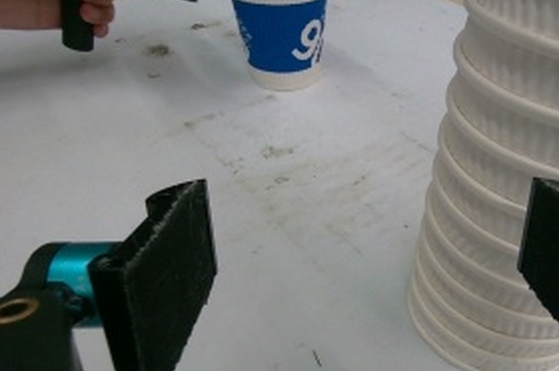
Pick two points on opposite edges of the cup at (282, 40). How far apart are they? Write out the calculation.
Real size ≈ 6.0 cm
Edges: (244, 40), (322, 40)
Size in the image = 322 - 244 = 78 px
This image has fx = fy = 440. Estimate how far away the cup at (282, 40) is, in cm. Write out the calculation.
Distance from the camera = focal length × real size / size in the image = 440 × 6.0 / 78 = 33.8 cm
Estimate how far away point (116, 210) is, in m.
0.250
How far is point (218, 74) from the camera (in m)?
0.375
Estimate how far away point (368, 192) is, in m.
0.263
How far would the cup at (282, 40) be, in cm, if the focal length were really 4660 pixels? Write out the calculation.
Distance from the camera = focal length × real size / size in the image = 4660 × 6.0 / 78 = 358.5 cm
